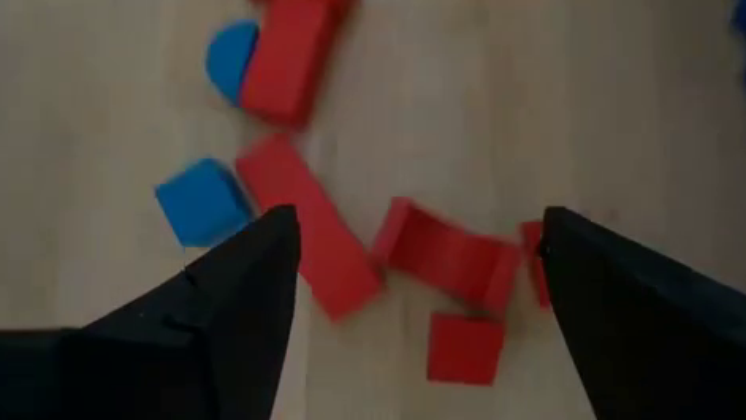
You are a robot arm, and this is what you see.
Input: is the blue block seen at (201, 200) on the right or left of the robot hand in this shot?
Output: Left
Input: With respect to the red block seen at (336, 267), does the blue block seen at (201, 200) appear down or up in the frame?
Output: Up
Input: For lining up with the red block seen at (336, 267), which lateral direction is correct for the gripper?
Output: Left
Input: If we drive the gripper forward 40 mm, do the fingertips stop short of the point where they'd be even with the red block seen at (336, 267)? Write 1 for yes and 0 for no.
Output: 1
